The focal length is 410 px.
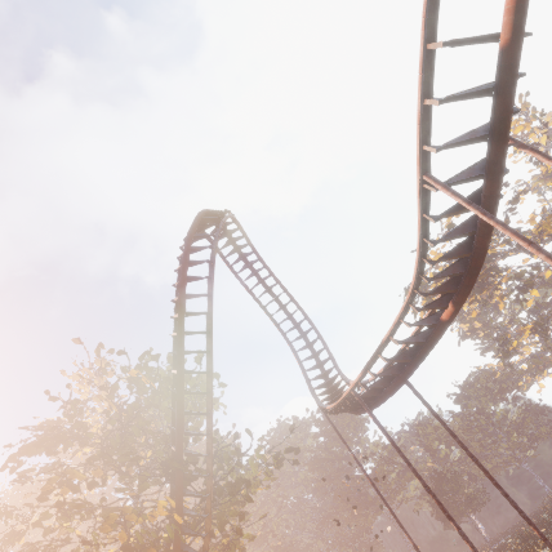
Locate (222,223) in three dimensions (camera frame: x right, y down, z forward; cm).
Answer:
(-309, -286, 2236)

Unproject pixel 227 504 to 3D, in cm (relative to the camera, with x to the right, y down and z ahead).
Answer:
(-276, 1224, 2224)

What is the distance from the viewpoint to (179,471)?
18262mm

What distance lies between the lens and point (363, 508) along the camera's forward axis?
2507 inches

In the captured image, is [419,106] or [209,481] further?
[209,481]

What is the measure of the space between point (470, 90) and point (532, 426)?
250ft

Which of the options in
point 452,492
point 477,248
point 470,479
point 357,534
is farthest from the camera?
point 357,534

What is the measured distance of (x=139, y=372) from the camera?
910 inches

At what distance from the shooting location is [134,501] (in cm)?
2327

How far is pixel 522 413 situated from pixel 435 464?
1774cm

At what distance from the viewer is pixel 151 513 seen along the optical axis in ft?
59.7

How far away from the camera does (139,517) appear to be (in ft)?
58.0

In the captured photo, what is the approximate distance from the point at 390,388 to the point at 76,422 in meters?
15.7

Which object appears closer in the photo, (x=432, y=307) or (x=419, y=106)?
(x=419, y=106)

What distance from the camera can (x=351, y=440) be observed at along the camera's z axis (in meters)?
71.6

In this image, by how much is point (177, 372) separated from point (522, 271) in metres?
41.0

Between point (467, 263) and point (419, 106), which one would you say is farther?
point (467, 263)

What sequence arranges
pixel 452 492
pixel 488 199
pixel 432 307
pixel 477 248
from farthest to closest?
pixel 452 492, pixel 432 307, pixel 477 248, pixel 488 199

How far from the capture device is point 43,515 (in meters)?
18.0

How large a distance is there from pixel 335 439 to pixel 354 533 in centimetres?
2368

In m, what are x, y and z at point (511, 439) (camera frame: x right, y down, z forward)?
(33.98, 24.04, 66.50)

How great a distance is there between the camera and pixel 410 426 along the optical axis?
275ft

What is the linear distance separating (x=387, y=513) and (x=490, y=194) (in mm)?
70827
